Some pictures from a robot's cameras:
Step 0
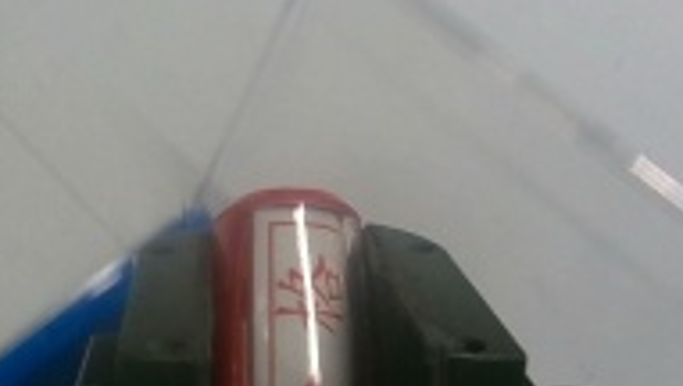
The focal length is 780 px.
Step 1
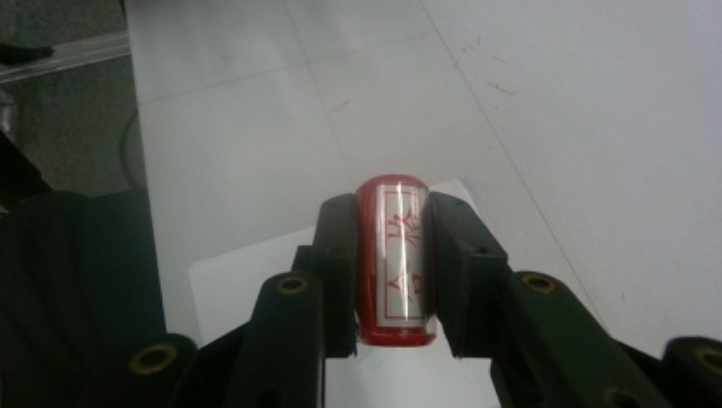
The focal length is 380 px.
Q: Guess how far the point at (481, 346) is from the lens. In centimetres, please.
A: Roughly 7.8cm.
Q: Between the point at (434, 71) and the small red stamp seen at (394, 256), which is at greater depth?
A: The point at (434, 71).
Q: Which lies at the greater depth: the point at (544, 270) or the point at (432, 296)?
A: The point at (544, 270).
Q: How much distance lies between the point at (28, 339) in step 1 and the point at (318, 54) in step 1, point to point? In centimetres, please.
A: Roughly 27.6cm.
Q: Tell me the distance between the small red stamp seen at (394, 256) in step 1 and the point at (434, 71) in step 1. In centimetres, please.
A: Roughly 18.1cm.
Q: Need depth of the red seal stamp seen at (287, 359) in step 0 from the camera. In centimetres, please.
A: Roughly 9.3cm.
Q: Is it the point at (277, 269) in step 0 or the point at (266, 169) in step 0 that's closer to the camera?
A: The point at (277, 269) in step 0.
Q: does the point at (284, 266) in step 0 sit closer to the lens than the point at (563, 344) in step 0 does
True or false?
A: True.
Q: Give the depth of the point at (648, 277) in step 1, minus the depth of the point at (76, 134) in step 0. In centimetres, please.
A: -4.7cm.
